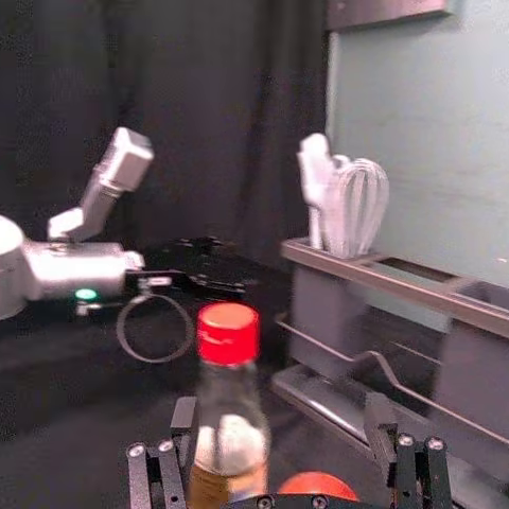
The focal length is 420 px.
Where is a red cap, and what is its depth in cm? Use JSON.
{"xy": [228, 323], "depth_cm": 20.8}
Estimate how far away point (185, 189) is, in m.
0.899
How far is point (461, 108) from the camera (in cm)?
76.9
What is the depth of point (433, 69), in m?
0.793
